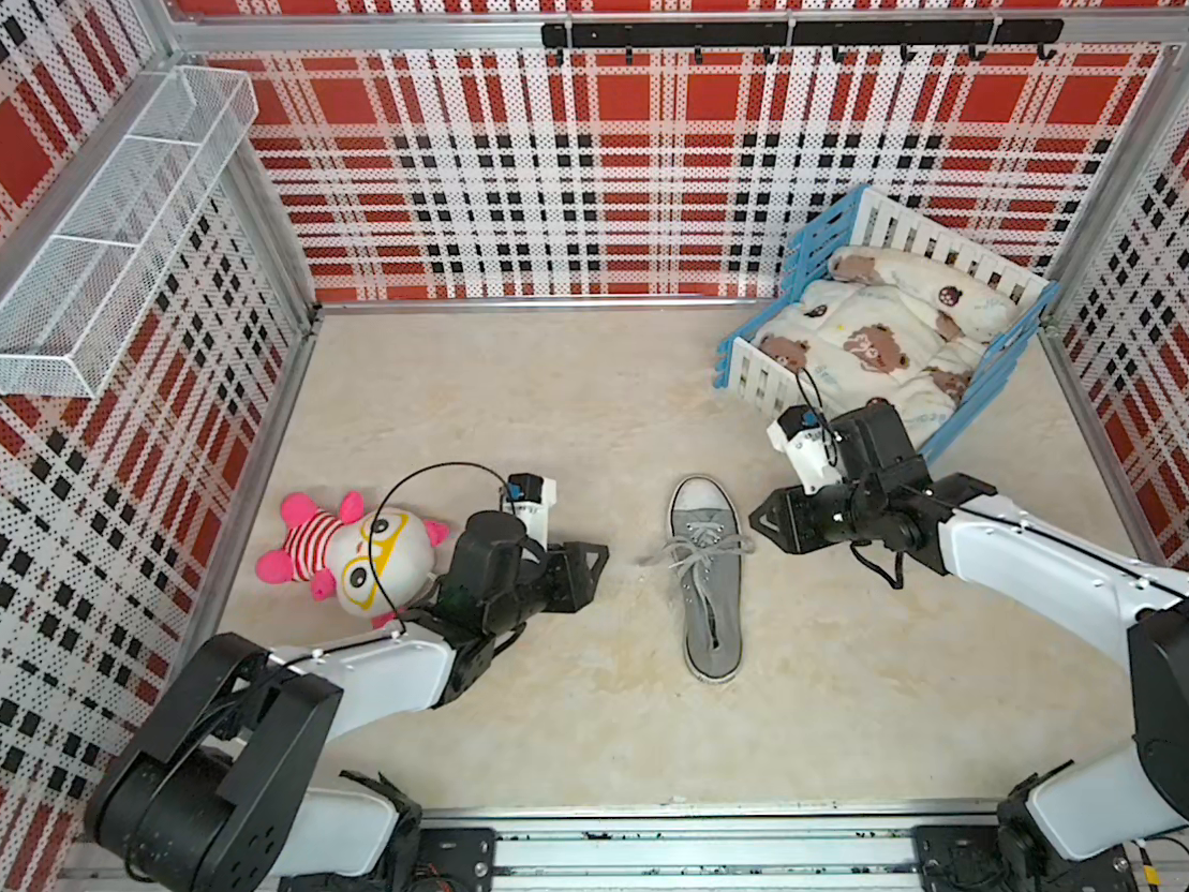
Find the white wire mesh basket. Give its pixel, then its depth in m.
(60, 329), 0.698 m
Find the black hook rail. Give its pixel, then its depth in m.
(627, 33), 0.893 m
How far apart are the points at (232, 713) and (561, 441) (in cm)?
61.9
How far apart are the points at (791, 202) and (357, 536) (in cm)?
74.8
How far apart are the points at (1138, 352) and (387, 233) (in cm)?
109.0
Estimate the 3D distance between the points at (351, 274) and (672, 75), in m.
0.615
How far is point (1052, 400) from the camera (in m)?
1.125
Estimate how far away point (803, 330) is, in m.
1.085
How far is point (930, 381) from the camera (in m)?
1.013
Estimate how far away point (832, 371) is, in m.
1.031
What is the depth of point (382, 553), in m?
0.884
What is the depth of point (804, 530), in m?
0.789
